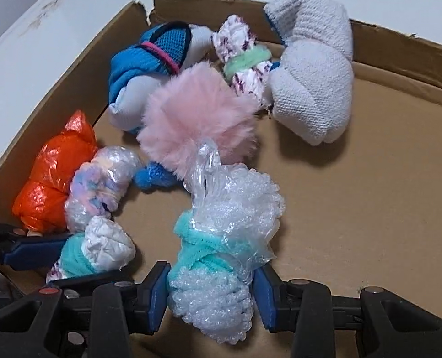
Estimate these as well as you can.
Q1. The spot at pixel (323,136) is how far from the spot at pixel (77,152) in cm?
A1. 14.8 centimetres

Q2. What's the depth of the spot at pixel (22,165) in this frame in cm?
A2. 20.0 centimetres

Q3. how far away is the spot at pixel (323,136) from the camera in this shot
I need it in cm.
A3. 16.7 centimetres

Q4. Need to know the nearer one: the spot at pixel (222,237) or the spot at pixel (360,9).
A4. The spot at pixel (222,237)

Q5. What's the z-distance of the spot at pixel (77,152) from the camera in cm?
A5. 20.3 centimetres

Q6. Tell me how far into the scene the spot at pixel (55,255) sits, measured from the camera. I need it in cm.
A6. 17.4 centimetres

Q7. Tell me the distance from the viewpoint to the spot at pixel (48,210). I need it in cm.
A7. 18.7 centimetres

